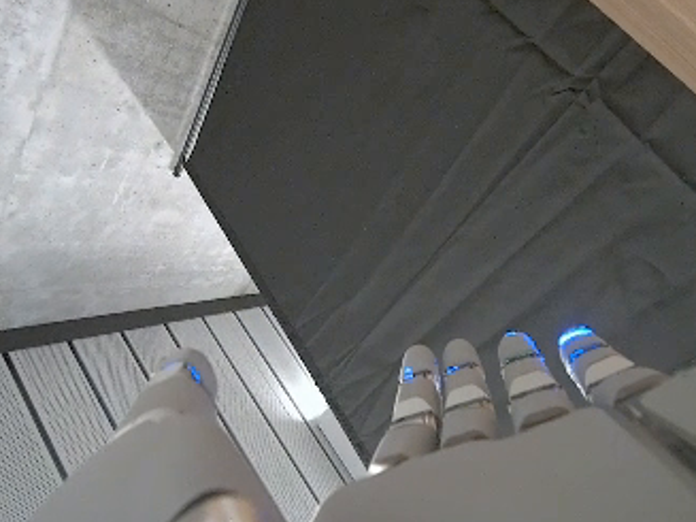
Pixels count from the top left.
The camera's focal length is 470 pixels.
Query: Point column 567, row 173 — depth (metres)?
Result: 0.791 metres.
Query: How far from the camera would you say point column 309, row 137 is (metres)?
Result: 1.124 metres.
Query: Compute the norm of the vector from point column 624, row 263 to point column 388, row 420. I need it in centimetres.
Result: 53.4 centimetres.
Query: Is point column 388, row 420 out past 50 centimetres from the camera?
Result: Yes.
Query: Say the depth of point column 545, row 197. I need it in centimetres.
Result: 81.3 centimetres.
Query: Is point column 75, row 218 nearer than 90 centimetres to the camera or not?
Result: No.
